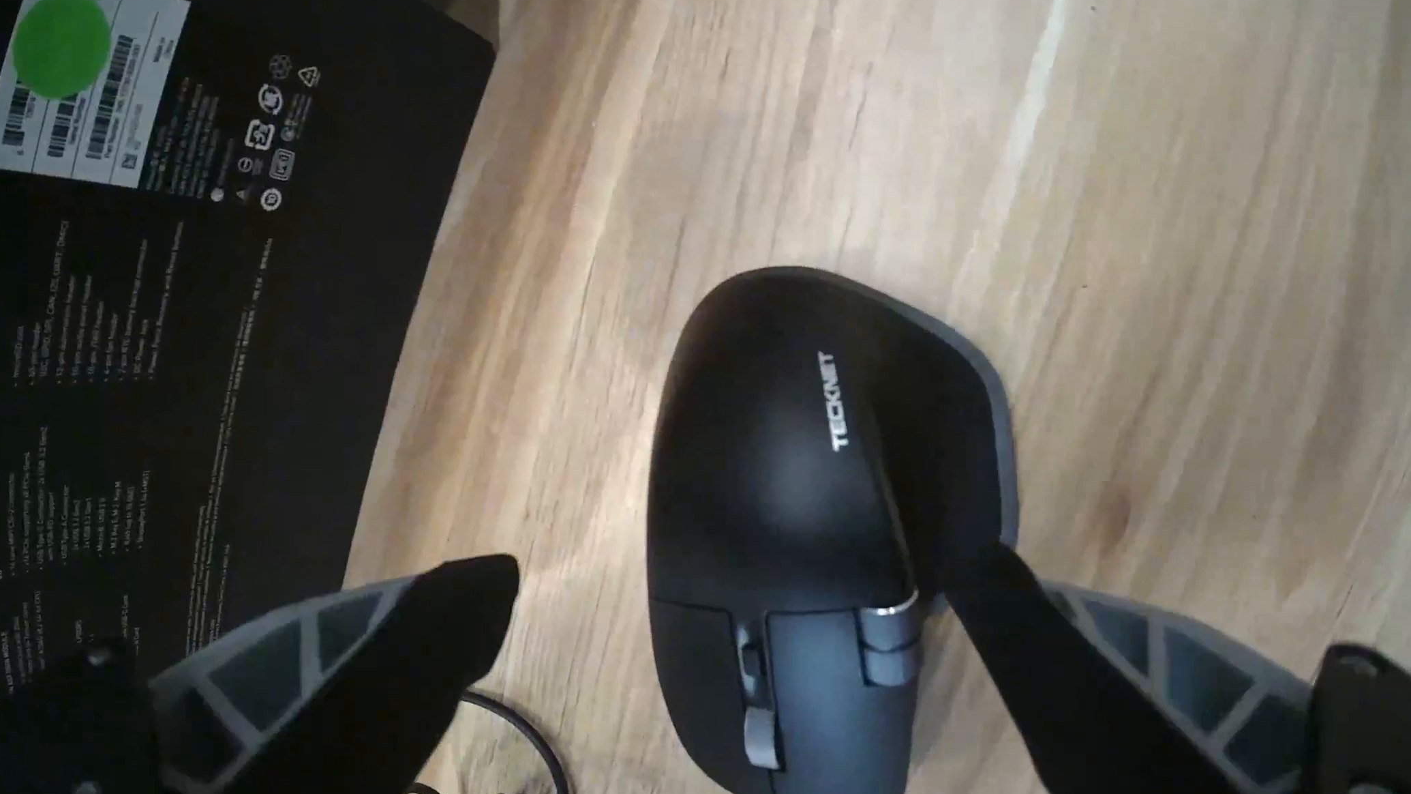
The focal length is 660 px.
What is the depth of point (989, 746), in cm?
14.7
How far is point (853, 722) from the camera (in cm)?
12.0
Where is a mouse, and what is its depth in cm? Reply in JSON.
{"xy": [793, 549], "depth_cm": 11.5}
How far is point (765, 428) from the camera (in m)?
0.119
